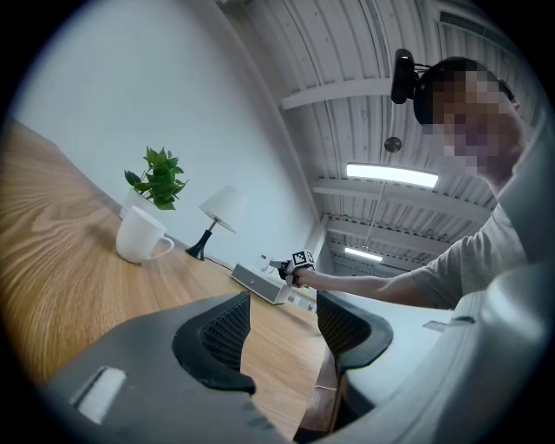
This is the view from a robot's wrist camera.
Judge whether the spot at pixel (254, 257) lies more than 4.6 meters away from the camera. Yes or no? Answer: No.
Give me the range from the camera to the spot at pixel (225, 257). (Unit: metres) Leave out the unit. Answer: 1.47
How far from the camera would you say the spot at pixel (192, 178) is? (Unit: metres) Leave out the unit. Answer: 1.02
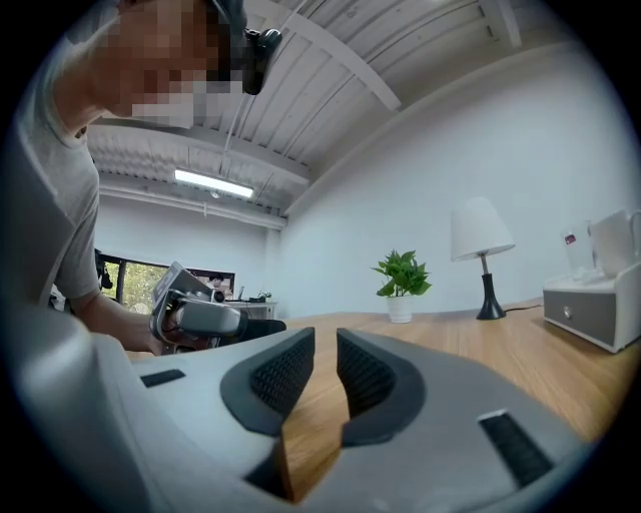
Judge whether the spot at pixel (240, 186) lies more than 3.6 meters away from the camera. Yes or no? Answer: No.
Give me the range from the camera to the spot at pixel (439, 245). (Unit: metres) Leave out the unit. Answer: 0.99
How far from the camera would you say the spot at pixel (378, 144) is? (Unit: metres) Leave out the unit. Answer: 1.51
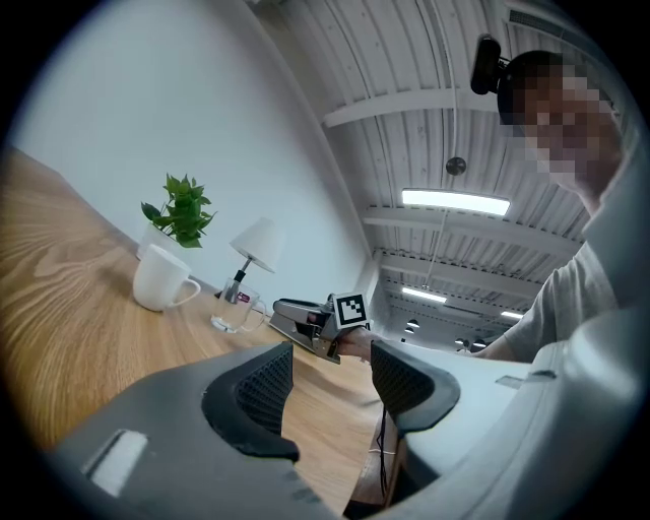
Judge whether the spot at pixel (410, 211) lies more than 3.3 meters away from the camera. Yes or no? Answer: No.
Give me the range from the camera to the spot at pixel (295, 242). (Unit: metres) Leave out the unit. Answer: 1.68
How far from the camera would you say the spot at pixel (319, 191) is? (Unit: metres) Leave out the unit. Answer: 1.86
